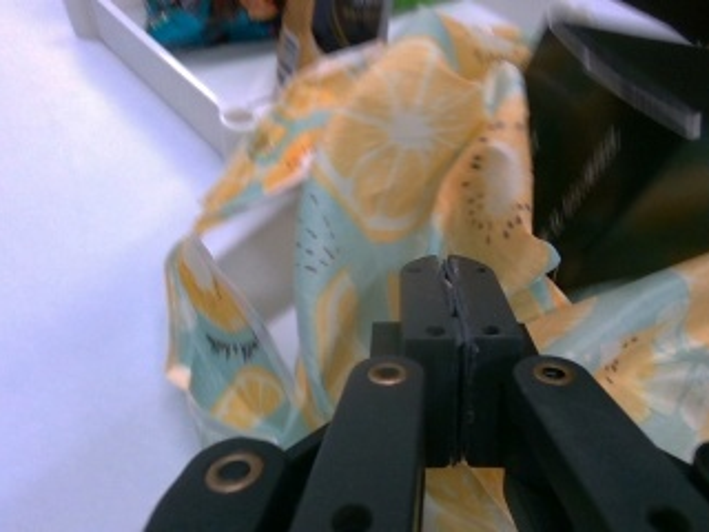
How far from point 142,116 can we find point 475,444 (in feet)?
0.810

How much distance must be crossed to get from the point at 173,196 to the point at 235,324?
0.365 feet

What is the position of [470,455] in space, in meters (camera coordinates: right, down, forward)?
(0.020, 0.032, 0.079)

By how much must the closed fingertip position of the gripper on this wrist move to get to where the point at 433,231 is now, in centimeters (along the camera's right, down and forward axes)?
(0.2, -1.7, 1.6)

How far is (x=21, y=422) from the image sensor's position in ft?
0.525

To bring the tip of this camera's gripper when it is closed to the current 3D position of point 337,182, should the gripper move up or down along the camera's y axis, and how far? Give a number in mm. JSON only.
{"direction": "up", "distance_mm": 28}

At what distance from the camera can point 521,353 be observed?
7.7cm

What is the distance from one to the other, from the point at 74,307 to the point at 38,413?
4.1 centimetres

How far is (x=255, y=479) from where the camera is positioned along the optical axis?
5.6 centimetres

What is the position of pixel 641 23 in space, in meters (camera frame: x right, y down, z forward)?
(0.299, -0.253, 0.473)

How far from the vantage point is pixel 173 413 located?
167mm

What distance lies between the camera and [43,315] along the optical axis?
0.603 ft

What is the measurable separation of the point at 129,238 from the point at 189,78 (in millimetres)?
78

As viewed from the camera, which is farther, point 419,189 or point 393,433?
point 419,189

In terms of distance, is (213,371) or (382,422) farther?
(213,371)

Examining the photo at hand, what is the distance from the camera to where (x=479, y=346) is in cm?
7.6

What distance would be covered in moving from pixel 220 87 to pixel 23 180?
0.373 ft

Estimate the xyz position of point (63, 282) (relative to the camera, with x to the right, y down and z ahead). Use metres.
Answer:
(-0.111, 0.006, 0.193)

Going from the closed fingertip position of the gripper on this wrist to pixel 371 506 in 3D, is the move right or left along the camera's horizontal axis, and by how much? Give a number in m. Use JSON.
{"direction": "left", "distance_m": 0.018}

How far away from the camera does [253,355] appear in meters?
0.140

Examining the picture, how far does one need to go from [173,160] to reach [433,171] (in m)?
0.157

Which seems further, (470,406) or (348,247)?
(348,247)

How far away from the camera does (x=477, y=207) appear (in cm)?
12.0

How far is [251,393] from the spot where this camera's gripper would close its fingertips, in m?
0.063

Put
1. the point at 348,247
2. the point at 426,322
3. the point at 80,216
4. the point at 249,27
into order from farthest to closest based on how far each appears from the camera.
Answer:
the point at 249,27 → the point at 80,216 → the point at 348,247 → the point at 426,322

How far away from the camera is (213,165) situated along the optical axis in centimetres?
24.4

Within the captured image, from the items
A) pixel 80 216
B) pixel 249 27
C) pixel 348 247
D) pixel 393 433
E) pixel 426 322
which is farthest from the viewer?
pixel 249 27
